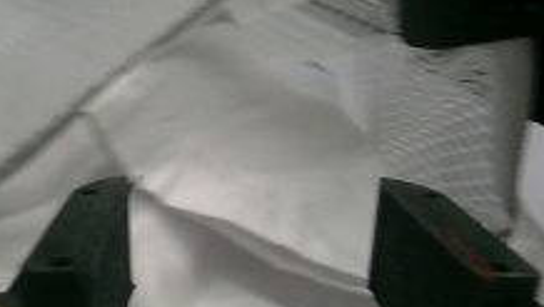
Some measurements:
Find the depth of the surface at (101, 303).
7.4 cm
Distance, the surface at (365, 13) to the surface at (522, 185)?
23.2 cm
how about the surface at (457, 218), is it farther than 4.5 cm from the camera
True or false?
True
